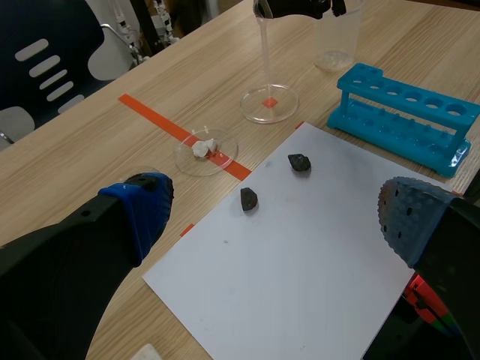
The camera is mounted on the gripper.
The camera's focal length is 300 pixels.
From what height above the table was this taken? 29.5 cm
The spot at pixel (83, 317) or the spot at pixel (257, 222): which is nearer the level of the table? the spot at pixel (257, 222)
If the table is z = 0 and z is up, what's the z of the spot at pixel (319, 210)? 0.0 cm
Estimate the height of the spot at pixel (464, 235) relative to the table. 21.9 cm
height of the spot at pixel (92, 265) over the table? 22.6 cm
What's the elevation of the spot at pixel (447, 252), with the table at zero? 21.1 cm
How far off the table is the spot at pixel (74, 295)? 22.7 cm
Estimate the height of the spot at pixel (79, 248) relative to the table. 23.3 cm
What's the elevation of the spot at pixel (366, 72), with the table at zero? 7.2 cm
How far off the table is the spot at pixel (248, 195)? 1.5 cm
